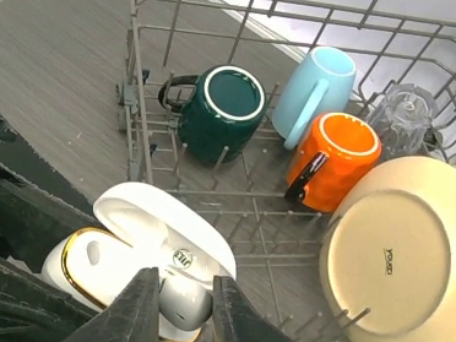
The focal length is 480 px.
### what's the side-to-side gap from the fingers to the flipped-open charging case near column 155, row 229
No need to be exact.
left: 9 mm

### what's the side-to-side gap from the fingers to the green mug
No need to be exact.
right: 32 mm

### How far does the camera sit from the green mug? No need to be exact.
about 505 mm

